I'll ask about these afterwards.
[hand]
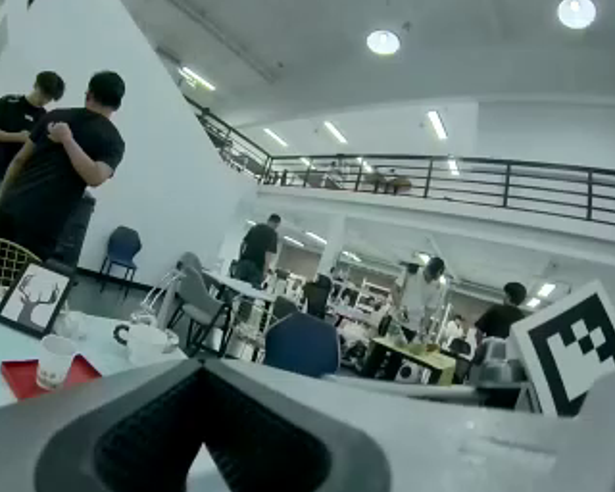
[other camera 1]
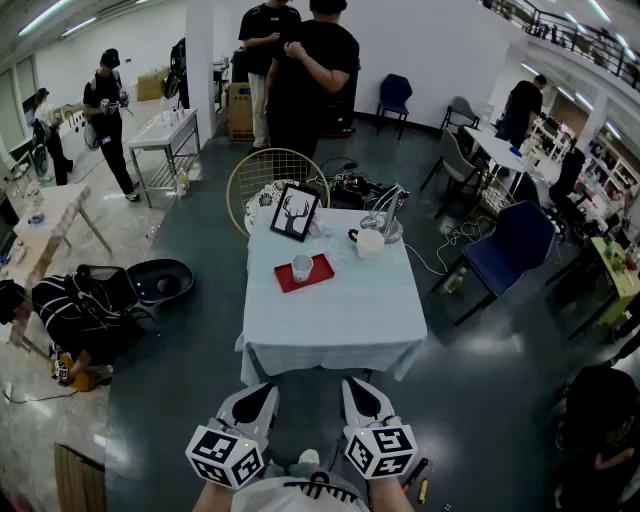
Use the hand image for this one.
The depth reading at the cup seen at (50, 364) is 1.2 feet.
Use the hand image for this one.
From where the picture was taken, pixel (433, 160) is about 15.9 feet away.
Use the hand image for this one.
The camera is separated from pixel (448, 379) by 8.2 feet.
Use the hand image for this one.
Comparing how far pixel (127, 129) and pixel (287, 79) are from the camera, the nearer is pixel (127, 129).
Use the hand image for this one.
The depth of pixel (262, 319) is 8.7 feet.
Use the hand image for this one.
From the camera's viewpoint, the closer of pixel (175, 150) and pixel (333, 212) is pixel (175, 150).
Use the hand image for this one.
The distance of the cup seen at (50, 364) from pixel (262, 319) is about 7.7 feet.
